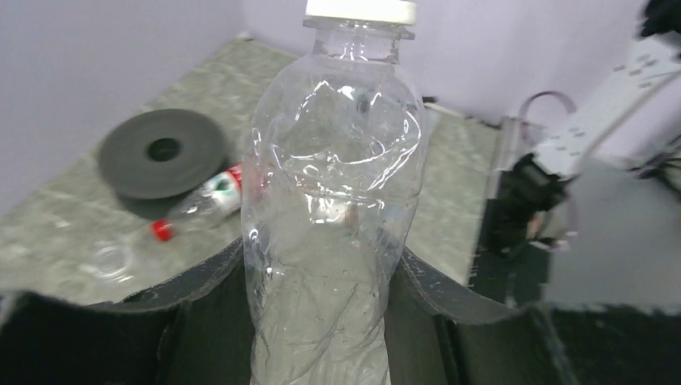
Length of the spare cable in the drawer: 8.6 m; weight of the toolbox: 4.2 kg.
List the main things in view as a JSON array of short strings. ["clear plastic bottle with white cap", "black gripper fingers", "dark round spool-like object", "bottle with red cap and red label", "small clear round object", "white and black robot arm-like object", "grey-green tabletop"]
How far forward is the red-label bottle @ (209,196), measured from the fingertips along where the gripper points, in centimetres? 25.4 cm
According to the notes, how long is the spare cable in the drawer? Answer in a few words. 8.6 m
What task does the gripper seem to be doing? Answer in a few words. Holding up a plastic bottle
Would the gripper have to move left or right to meet the red-label bottle @ (209,196)? left
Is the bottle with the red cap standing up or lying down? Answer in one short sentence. The bottle with the red cap is lying on its side.
